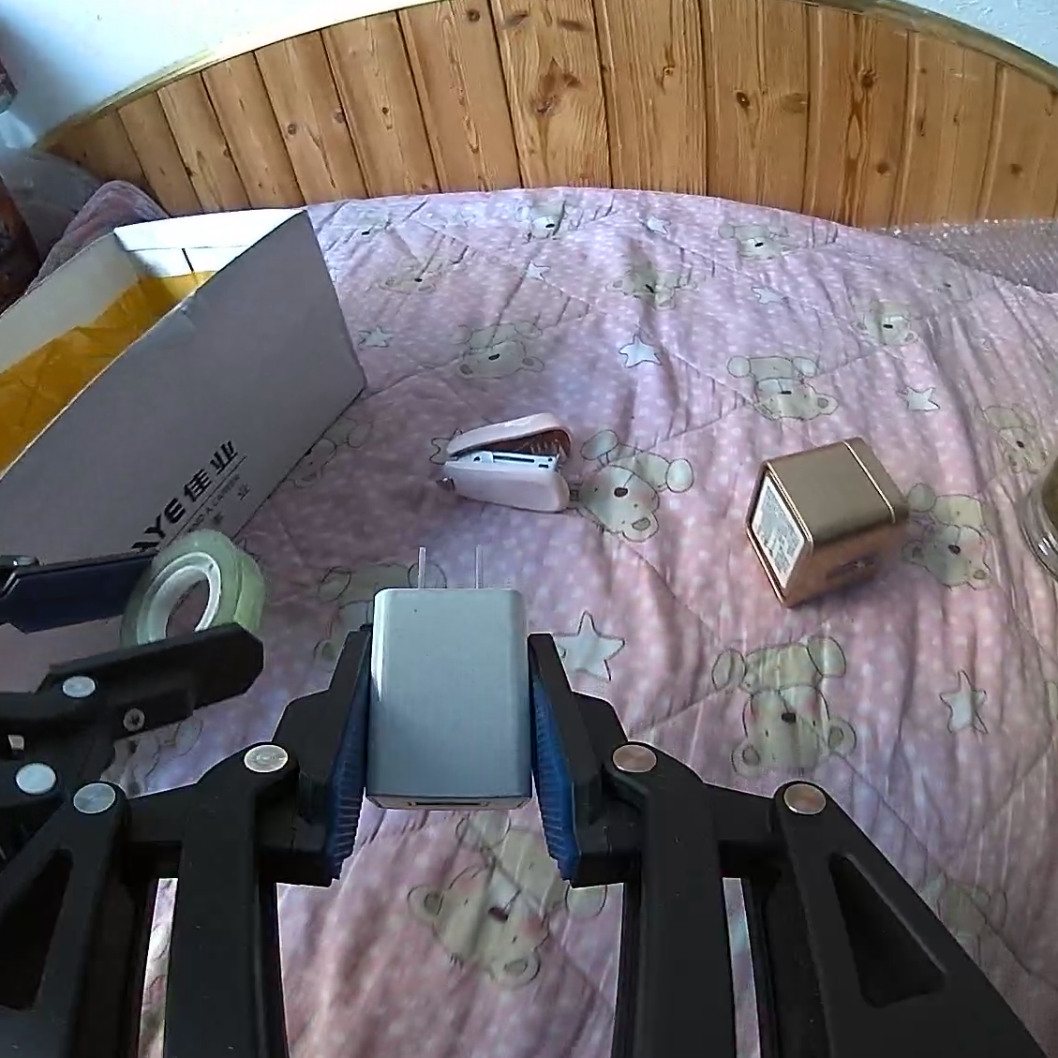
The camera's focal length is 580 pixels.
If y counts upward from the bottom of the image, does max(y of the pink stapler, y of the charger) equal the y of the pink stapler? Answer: yes
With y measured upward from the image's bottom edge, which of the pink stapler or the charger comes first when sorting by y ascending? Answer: the charger
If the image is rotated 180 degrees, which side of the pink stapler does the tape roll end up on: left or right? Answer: right
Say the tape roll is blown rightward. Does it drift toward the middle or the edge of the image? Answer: the middle
